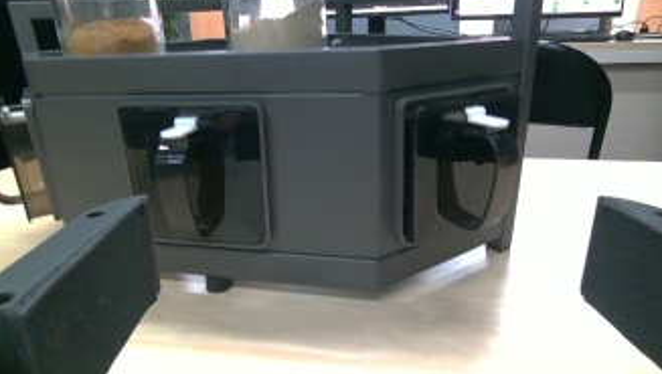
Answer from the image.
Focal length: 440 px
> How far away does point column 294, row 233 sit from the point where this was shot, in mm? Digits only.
232
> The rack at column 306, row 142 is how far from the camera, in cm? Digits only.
21.5
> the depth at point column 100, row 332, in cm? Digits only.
7.3
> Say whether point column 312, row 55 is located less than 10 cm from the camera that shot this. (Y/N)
N
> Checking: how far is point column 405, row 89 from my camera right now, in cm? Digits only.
20.5
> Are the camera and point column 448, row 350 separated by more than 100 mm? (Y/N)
Y
